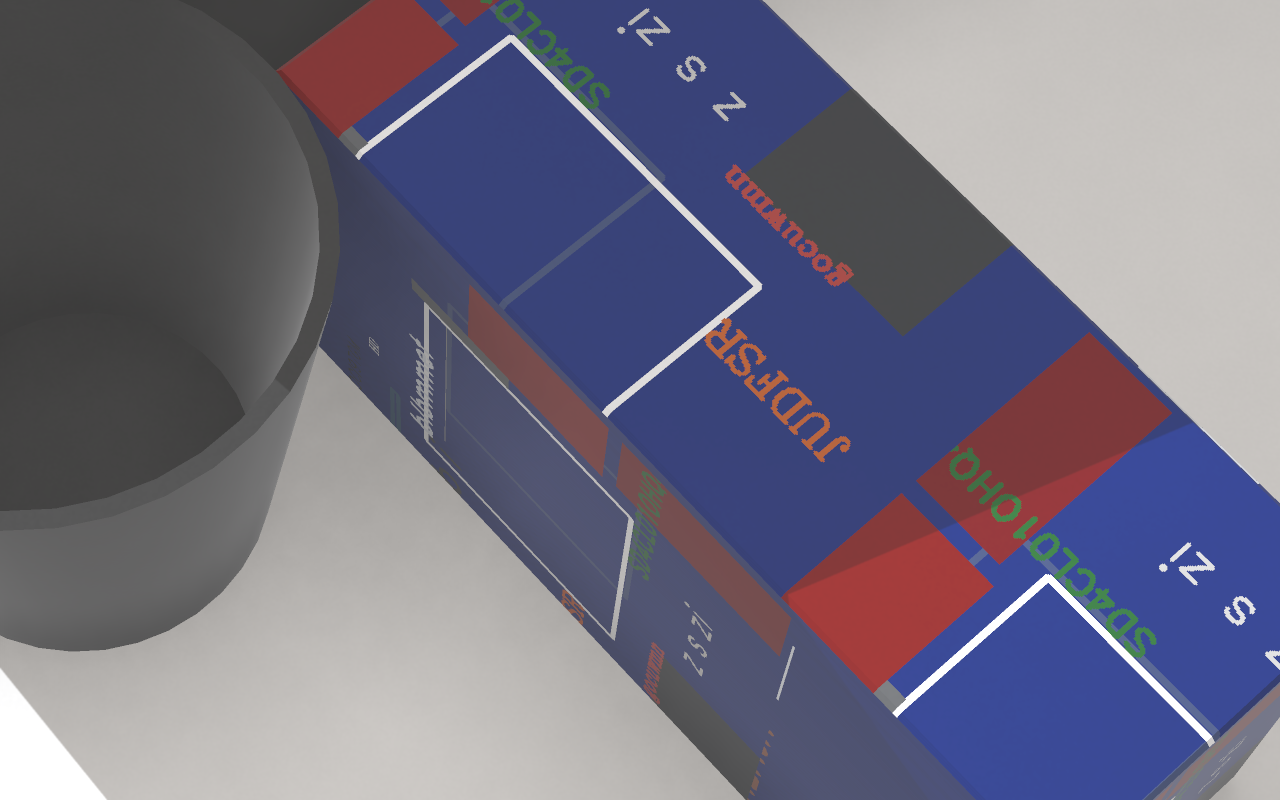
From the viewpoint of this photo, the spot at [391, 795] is 55.6 cm away.
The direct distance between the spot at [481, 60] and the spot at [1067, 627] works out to 12.3 cm.
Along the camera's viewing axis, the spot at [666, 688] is 55.3 cm out.
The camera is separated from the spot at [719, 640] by 51.3 cm.
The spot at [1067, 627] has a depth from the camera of 47.7 cm.
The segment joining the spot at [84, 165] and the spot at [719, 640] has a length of 13.2 cm.
